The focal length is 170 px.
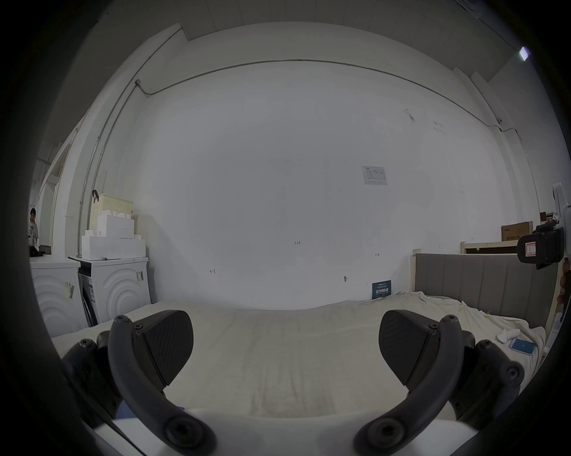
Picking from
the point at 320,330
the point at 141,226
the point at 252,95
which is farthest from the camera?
the point at 252,95

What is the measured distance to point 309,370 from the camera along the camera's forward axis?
17.24 inches

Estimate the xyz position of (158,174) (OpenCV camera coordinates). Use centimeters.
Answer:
(-122.4, -52.4, 126.4)

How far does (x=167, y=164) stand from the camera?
127.0 centimetres

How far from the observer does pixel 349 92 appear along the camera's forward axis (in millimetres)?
1335

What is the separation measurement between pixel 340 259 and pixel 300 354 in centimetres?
76.6

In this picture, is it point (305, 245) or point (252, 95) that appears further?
point (252, 95)

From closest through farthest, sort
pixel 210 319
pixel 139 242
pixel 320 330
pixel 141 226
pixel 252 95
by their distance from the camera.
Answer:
pixel 320 330
pixel 210 319
pixel 139 242
pixel 141 226
pixel 252 95

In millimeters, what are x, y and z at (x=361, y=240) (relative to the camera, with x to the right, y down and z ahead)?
(565, 91, 1183)

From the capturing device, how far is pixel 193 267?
1182mm

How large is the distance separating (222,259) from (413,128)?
2309mm

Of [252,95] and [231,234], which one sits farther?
[252,95]

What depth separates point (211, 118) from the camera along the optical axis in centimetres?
130.5

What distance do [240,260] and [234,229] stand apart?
0.231 m

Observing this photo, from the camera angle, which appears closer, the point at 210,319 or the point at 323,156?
the point at 210,319

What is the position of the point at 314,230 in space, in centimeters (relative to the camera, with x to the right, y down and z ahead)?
(20.5, 1.2, 119.6)

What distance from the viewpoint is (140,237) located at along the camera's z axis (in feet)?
3.577

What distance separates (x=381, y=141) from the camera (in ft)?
4.153

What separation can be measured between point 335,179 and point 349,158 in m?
0.241

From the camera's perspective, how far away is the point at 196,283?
1168 millimetres

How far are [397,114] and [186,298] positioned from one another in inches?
108.26

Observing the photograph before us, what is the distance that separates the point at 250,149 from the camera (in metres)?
1.264

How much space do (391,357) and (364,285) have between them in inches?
49.74
